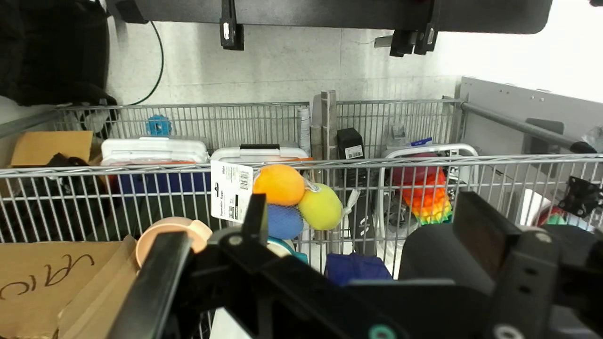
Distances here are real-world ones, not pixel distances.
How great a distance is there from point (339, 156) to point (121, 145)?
0.660m

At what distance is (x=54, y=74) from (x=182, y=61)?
0.391 m

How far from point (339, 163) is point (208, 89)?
0.772 meters

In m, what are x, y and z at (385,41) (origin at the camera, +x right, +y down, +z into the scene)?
(0.155, -0.234, 0.629)

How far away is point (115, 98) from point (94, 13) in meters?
0.290

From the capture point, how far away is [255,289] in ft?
0.318

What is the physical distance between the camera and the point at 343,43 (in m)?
1.177

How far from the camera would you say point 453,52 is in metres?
1.205

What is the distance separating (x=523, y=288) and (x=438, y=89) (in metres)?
1.281

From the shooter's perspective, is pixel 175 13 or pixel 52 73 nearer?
pixel 175 13

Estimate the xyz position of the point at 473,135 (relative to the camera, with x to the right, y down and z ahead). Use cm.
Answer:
(57.5, -11.4, 115.0)

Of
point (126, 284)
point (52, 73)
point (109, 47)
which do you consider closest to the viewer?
point (126, 284)

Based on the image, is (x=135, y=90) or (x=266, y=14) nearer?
(x=266, y=14)

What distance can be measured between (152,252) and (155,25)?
1.220 m

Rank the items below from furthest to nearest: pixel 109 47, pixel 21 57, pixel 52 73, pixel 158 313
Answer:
pixel 109 47 → pixel 52 73 → pixel 21 57 → pixel 158 313

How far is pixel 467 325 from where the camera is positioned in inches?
3.18

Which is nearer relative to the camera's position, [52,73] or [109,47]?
[52,73]

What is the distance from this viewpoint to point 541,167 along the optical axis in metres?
0.677

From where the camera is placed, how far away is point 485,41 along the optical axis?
1198 mm

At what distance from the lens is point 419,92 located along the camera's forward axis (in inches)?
49.01

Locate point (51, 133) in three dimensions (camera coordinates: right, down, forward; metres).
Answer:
(-0.690, -0.102, 0.958)

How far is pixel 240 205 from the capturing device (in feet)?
1.843

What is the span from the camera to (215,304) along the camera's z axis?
0.377 ft
